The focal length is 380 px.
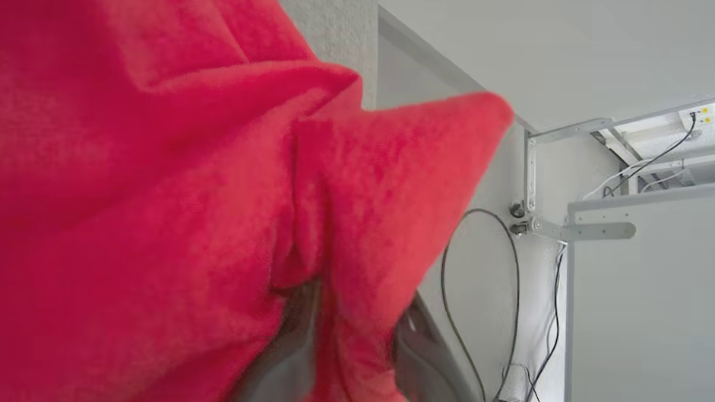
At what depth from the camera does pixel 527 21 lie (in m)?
0.644

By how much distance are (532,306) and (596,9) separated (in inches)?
24.81

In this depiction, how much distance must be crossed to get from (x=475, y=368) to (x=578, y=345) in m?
0.303

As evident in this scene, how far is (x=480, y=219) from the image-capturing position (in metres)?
0.797

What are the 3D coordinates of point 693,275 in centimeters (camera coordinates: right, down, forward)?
(68.3, 15.1, 75.0)

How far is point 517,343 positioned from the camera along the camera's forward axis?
83.0 centimetres

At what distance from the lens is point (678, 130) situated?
1.165 m

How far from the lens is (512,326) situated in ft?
2.710

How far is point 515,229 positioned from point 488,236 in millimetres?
111

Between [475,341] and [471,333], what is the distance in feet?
0.063

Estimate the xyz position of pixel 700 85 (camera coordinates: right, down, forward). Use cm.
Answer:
(64.2, -21.7, 70.2)

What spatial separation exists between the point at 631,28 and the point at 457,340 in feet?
2.010

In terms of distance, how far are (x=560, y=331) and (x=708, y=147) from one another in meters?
0.838

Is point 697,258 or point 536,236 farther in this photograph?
point 536,236

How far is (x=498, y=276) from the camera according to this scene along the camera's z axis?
2.673ft

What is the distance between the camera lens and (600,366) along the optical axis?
808mm

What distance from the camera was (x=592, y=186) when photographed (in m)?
1.190

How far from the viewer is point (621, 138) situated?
1.251m

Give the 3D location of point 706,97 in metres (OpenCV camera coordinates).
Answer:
(0.674, -0.200, 0.724)
